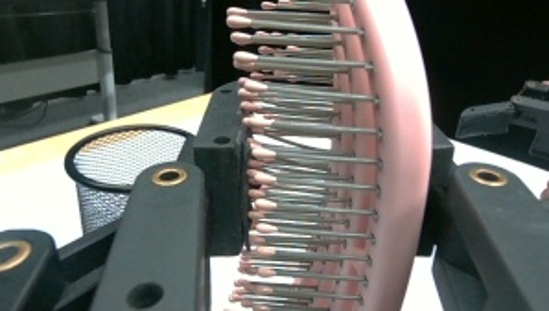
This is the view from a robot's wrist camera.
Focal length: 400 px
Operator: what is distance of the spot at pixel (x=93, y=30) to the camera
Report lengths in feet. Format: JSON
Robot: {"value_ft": 6.5}
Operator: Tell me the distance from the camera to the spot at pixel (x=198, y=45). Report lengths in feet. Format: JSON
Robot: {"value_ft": 8.5}
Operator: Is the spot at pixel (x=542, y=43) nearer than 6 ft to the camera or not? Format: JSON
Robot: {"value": true}
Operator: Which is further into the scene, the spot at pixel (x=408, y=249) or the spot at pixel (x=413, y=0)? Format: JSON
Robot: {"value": "spot at pixel (x=413, y=0)"}
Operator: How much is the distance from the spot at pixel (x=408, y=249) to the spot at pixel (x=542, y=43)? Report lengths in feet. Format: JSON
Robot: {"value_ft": 3.7}
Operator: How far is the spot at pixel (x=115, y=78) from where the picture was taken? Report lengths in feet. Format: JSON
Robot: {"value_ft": 7.7}
